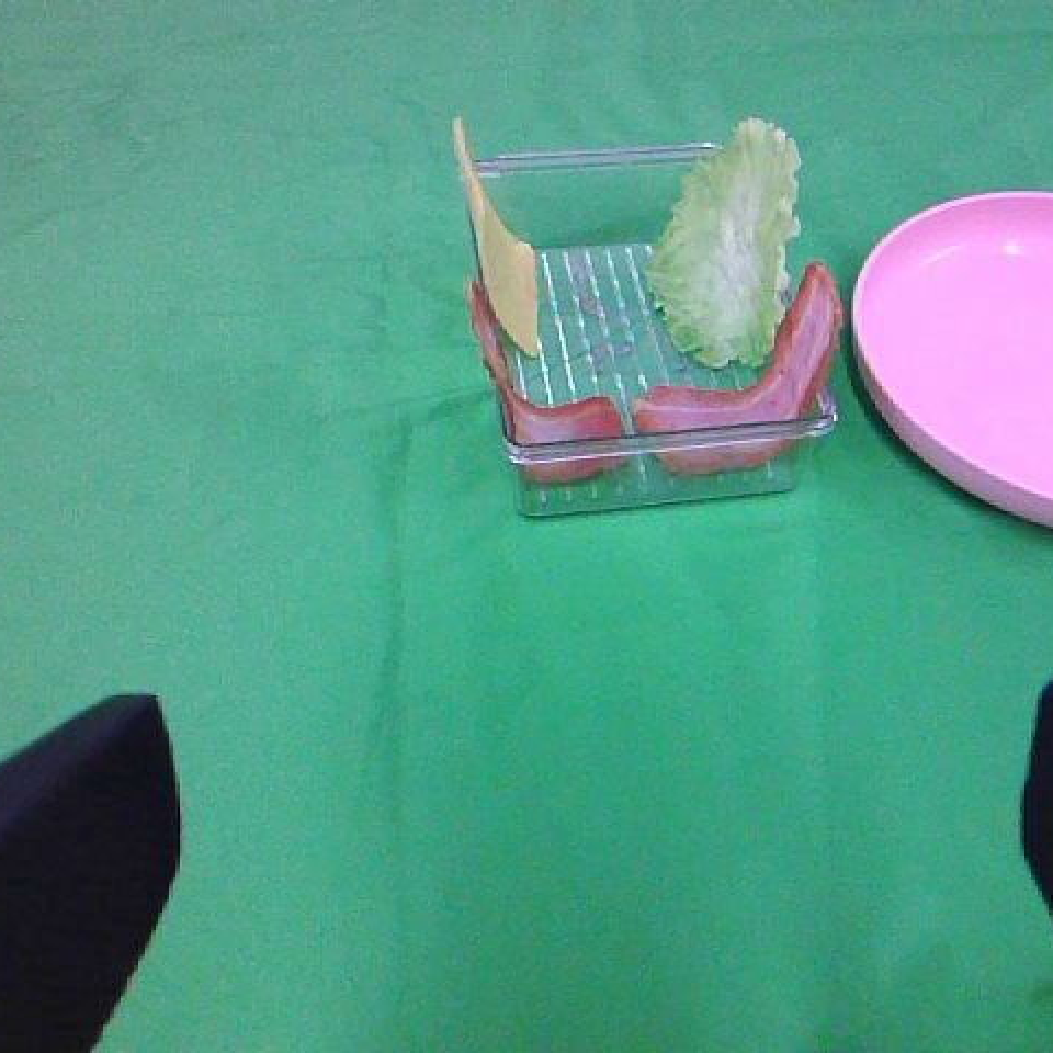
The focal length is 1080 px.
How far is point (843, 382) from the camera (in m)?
0.507
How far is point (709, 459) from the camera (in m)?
0.444
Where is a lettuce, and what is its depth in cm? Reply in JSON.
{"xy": [718, 275], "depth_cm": 49.3}
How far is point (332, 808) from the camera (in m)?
0.368
